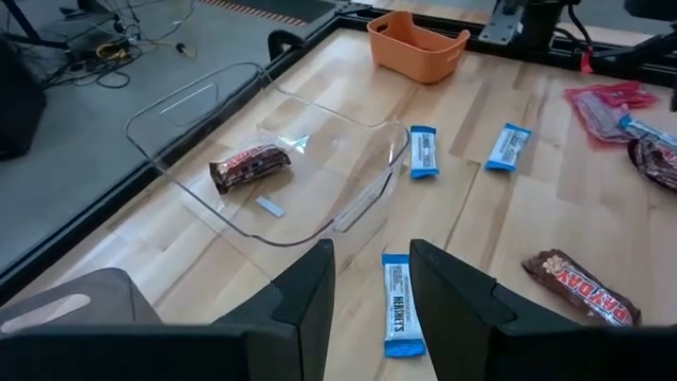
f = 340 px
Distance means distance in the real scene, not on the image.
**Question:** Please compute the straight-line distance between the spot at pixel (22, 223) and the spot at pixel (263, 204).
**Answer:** I get 1.769 m.

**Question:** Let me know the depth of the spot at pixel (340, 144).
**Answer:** About 0.465 m.

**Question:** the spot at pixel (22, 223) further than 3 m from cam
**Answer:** no

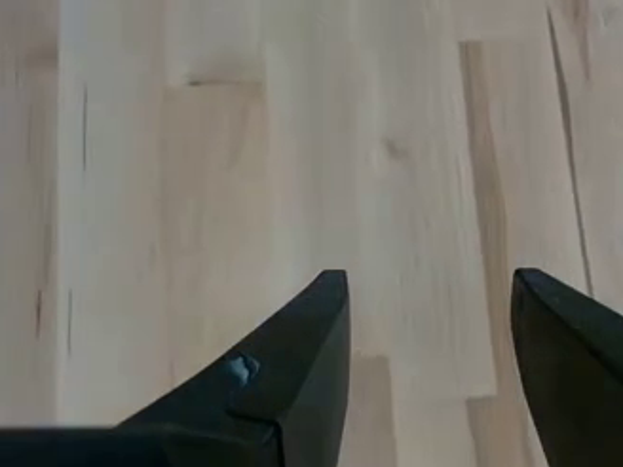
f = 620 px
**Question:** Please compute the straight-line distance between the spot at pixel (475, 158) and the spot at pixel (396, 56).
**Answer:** I get 0.059 m.

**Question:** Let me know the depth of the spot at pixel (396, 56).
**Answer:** About 0.273 m.

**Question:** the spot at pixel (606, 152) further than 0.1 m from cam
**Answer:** yes

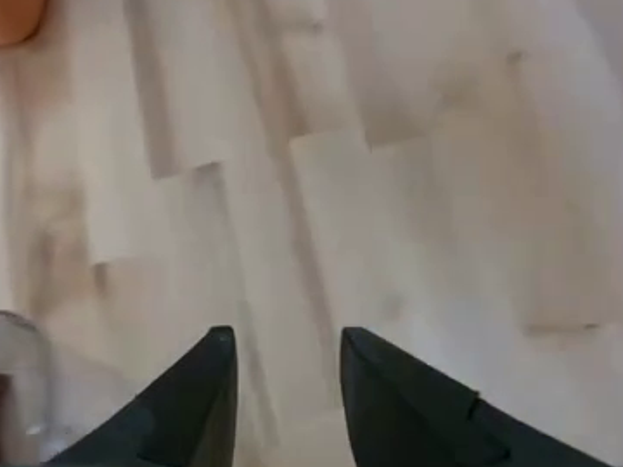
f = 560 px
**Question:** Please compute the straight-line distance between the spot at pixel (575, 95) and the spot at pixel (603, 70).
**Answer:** I get 0.021 m.

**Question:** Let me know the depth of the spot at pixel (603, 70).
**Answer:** About 0.329 m.

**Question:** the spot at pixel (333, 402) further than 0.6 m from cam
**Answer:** no

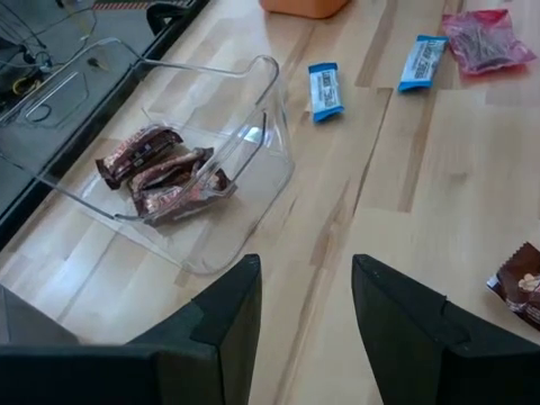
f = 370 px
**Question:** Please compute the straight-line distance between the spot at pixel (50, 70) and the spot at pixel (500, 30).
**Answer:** I get 3.335 m.

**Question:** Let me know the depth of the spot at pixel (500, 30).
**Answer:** About 0.393 m.

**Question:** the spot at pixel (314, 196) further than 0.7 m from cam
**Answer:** no

